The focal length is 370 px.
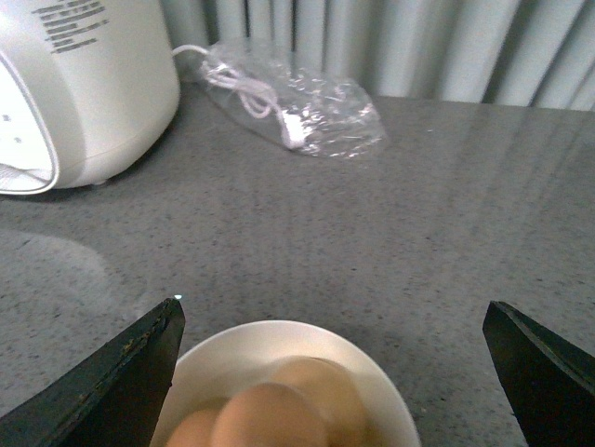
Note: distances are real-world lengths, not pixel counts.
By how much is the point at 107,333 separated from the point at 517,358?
0.737 ft

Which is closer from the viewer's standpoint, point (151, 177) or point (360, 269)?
point (360, 269)

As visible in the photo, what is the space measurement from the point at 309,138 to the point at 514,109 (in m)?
0.30

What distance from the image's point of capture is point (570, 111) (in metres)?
0.48

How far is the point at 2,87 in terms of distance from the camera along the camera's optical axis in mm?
229

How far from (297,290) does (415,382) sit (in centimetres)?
9.4

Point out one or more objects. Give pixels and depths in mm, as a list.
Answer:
- egg (268, 416): 121 mm
- white bowl (279, 337): 184 mm

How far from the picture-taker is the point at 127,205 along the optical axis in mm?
316

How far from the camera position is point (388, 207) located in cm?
32.8

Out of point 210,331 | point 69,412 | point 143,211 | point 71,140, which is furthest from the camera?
point 143,211

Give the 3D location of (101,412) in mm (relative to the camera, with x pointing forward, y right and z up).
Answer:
(66, -35, -33)

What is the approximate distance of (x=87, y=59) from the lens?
253mm

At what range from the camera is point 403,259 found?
0.930 feet

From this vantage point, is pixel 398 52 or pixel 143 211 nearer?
pixel 143 211

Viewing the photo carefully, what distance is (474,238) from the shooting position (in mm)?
302

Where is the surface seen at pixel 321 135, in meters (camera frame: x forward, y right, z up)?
(0.364, 0.022, 0.091)

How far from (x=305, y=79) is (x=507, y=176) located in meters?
0.23

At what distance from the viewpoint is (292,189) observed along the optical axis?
34.2 cm
